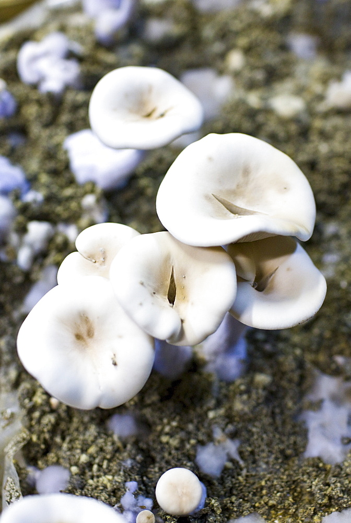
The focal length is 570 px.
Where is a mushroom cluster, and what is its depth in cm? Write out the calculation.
Pixel: (179, 258)
Opposite edges: (61, 399), (260, 140)
Apparent size = √((260 − 61)² + (399 − 140)²) = 327 px
Real size ≈ 14.7 cm
Distance from the camera = focal length × real size / apparent size = 570 × 14.7 / 327 = 25.6 cm
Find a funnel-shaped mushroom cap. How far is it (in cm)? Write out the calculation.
Pixel: (234, 192)
Opposite edges: (159, 189), (313, 195)
Apparent size = √((313 − 159)² + (195 − 189)²) = 154 px
Real size ≈ 7.1 cm
Distance from the camera = focal length × real size / apparent size = 570 × 7.1 / 154 = 26.3 cm
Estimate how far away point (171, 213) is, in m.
0.245
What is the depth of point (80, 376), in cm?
24.2
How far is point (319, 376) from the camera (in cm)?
33.6
